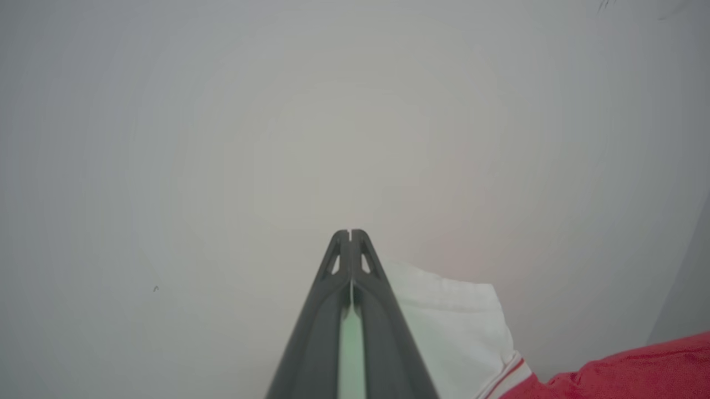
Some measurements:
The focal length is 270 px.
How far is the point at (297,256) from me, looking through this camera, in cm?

Roughly 35 cm from the viewpoint.

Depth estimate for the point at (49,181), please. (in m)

Looks like 0.29 m.

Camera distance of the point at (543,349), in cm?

Roughly 37 cm.

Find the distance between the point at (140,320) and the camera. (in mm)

337 mm, roughly.

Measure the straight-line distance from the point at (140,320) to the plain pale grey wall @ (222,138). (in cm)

My estimate is 26 cm.

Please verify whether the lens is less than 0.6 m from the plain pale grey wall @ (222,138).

Yes

